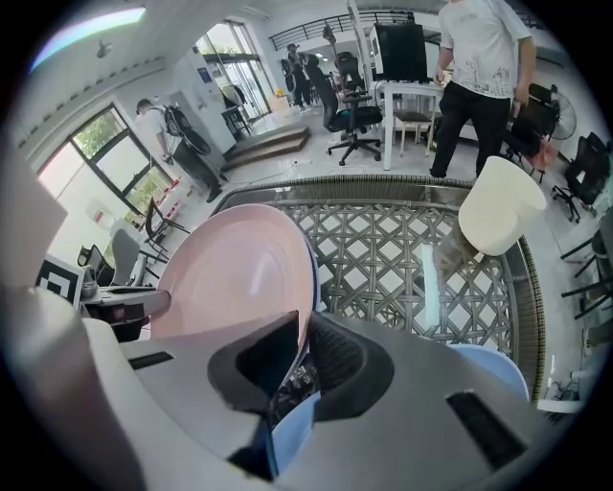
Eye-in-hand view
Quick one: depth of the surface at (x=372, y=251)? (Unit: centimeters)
17.5 cm
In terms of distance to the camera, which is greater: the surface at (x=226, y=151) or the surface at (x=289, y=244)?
the surface at (x=226, y=151)
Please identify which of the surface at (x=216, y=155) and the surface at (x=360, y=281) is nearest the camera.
the surface at (x=360, y=281)
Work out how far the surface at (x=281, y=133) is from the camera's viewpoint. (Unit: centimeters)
214.3 cm
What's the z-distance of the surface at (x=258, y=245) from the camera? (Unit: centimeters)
16.6 cm
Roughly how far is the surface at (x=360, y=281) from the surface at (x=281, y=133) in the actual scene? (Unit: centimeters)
282.0 cm
